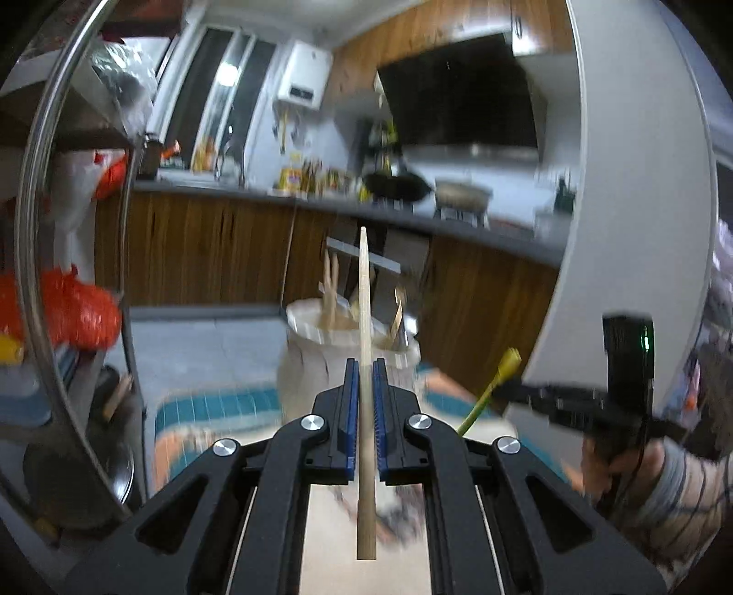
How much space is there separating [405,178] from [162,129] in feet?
5.958

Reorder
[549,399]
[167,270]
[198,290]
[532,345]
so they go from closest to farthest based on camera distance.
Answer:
[549,399] < [532,345] < [167,270] < [198,290]

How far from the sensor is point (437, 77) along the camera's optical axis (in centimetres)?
102.9

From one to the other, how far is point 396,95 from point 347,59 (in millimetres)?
669

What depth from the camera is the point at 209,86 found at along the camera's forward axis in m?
1.442

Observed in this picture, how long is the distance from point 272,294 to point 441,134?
1379mm

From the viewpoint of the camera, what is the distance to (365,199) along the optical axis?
1.783 metres

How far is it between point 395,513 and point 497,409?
21.47 inches

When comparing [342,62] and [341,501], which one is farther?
[342,62]

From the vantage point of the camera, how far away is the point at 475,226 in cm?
66.7

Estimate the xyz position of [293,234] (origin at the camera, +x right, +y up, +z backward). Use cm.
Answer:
(-41.2, 39.3, -162.0)

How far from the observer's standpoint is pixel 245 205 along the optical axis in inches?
56.24

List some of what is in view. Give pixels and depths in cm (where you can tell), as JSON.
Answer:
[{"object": "wooden chopstick", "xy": [364, 293]}, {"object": "white ceramic holder", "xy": [312, 362], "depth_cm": 24.0}]

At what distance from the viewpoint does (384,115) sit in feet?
5.279

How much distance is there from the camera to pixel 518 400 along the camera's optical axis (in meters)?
0.214

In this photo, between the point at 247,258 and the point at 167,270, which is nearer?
the point at 167,270

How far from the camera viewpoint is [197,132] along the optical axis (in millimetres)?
1566

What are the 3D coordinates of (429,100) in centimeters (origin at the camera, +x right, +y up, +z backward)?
(34.5, 103.8, -117.2)
